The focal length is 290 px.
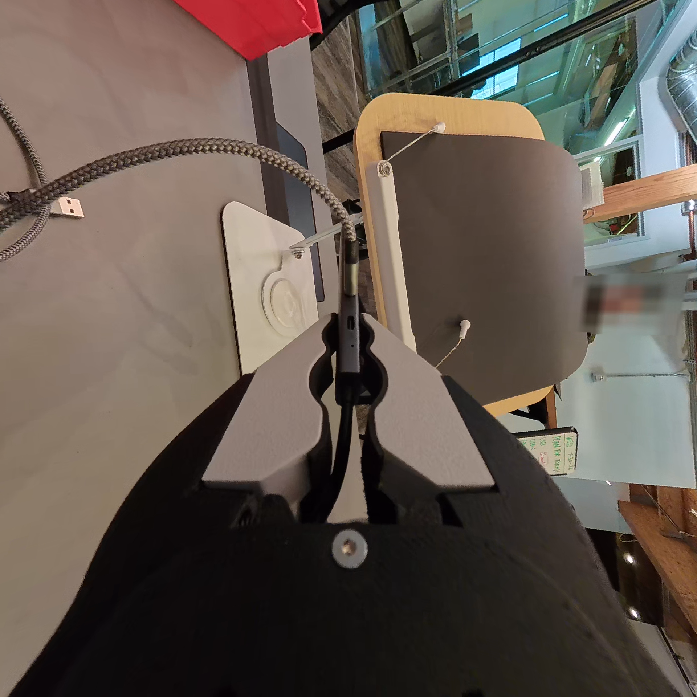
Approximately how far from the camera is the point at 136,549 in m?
0.052

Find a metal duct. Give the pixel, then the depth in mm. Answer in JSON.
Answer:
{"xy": [679, 83], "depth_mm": 2348}

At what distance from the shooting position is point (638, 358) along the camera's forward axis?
3.484m

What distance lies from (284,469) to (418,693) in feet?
0.133

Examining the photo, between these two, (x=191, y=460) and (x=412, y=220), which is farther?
(x=412, y=220)

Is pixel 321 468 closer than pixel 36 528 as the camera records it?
Yes

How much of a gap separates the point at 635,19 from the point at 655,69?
676 millimetres

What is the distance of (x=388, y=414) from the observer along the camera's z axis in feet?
0.265

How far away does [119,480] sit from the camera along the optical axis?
0.211 m

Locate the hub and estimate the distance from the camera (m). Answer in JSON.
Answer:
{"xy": [349, 339], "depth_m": 0.111}

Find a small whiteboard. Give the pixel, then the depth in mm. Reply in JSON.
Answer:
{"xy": [550, 452], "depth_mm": 1237}

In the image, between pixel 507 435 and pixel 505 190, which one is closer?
pixel 507 435

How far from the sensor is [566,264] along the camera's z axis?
0.383 meters

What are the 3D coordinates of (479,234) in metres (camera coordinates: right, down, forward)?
(0.140, -0.122, 0.312)

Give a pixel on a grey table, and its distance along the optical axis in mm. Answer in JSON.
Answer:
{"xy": [113, 339], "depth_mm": 216}

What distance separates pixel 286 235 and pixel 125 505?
1.303 ft

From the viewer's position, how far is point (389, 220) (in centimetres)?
25.5

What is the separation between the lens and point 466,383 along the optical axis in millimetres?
322

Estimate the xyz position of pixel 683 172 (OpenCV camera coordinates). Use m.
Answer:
(2.087, -1.095, 1.824)

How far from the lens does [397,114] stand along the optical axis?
274mm

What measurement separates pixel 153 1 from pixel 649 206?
9.173ft
